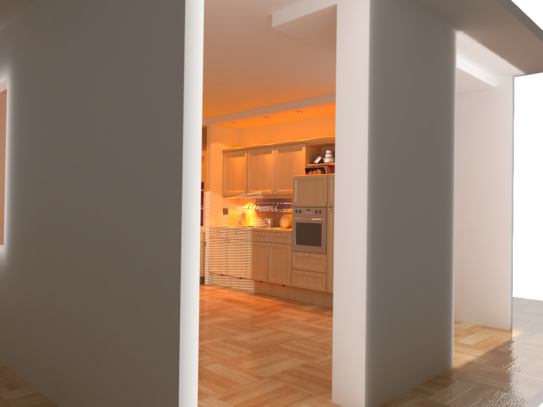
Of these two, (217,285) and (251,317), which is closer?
(251,317)

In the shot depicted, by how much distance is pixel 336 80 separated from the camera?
3.07 m

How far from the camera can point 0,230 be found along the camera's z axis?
6089 millimetres

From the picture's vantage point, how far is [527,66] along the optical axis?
467 centimetres

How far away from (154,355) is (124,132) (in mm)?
1106

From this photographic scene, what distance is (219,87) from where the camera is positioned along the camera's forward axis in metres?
5.65

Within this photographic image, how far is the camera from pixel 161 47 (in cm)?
216

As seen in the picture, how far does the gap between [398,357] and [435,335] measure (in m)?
0.55

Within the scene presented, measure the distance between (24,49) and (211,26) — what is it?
1.41 m

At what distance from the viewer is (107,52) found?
254 cm

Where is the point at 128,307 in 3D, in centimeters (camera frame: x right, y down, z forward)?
(-71, 52, 234)

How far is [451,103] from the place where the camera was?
374 centimetres

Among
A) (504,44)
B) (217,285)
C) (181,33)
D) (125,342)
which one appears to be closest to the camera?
(181,33)

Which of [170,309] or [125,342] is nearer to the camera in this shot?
[170,309]

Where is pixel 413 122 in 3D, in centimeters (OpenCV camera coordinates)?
(100, -57, 330)

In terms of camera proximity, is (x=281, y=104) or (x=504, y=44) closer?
(x=504, y=44)

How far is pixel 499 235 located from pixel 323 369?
2.64 m

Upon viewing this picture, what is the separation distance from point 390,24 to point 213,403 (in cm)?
271

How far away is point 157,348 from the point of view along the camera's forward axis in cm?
214

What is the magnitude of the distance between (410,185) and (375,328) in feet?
3.32

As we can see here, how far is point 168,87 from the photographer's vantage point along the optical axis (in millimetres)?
2119

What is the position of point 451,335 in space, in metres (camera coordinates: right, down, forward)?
(1.44, 1.05, 3.75)

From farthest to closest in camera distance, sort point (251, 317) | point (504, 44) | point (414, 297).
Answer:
point (251, 317), point (504, 44), point (414, 297)
